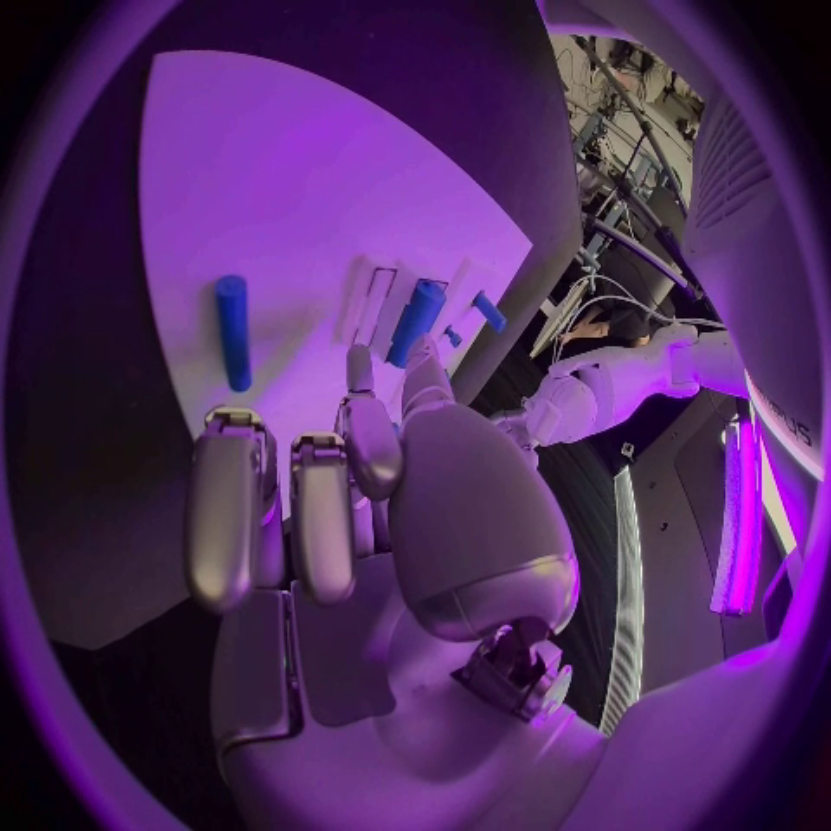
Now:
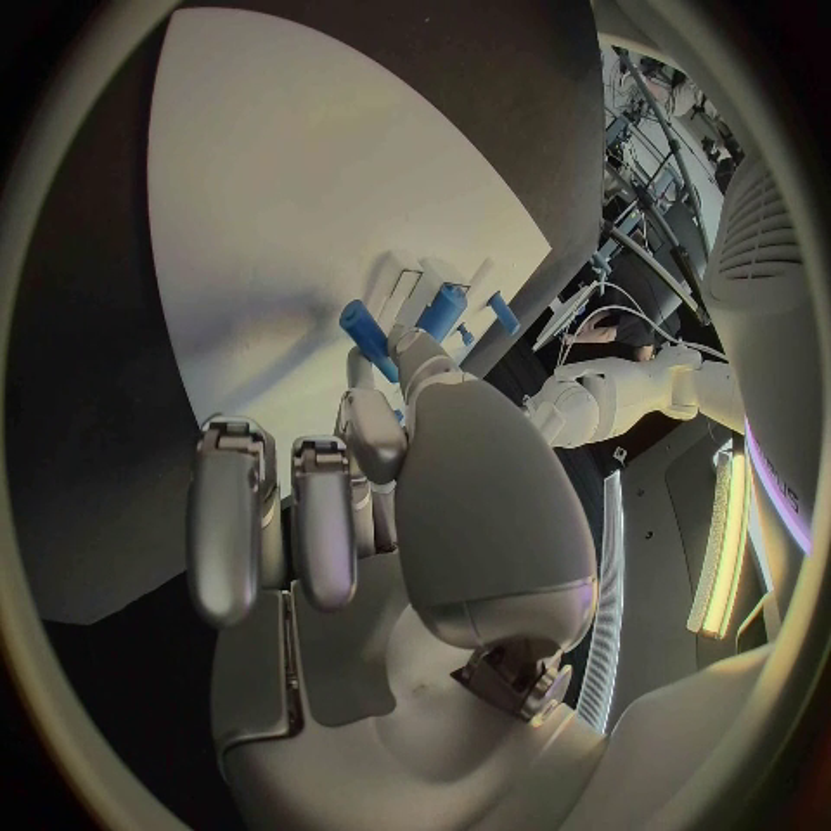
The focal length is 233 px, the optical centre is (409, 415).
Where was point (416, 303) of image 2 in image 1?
[395, 303]
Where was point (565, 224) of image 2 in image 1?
[543, 218]
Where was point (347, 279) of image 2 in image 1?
[325, 282]
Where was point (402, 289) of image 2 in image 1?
[378, 289]
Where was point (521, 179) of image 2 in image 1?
[488, 175]
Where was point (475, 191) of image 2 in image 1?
[441, 190]
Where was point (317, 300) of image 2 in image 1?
[299, 303]
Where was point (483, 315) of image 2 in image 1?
[471, 318]
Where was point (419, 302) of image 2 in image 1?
[398, 301]
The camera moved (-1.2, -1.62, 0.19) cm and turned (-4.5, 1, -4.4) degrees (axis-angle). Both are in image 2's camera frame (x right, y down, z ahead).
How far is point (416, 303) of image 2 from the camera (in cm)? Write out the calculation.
Match in image 1: (395, 303)
Lens distortion: too large to triangulate
Estimated depth ≈ 15.1 cm
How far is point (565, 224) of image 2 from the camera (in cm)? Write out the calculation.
Match in image 1: (543, 218)
Lens distortion: too large to triangulate
Estimated depth ≈ 23.5 cm
